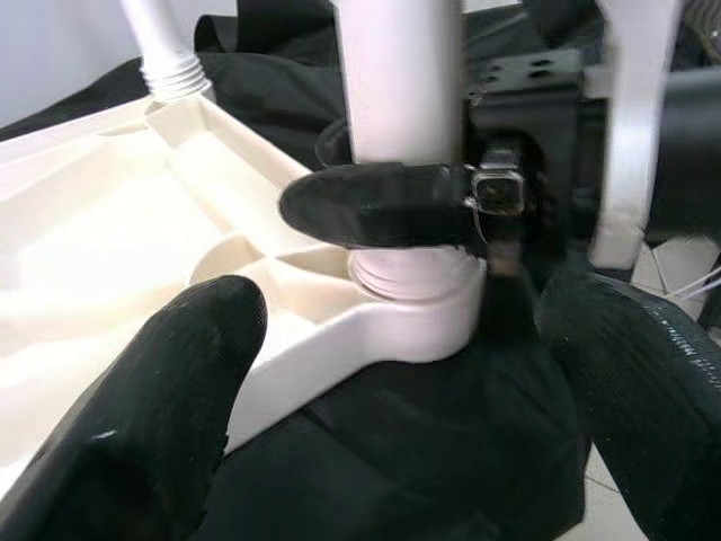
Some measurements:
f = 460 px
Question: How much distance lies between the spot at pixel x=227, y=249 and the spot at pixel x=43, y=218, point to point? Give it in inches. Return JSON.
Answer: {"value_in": 4.6}

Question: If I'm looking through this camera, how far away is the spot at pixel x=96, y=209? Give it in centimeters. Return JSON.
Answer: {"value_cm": 22.3}

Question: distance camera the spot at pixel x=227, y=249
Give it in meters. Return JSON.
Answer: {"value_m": 0.151}

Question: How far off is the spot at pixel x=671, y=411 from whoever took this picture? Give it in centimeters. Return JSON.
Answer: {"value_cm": 6.0}

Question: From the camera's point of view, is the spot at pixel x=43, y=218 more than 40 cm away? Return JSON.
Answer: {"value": false}

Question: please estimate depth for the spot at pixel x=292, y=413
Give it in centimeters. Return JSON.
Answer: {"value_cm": 13.2}

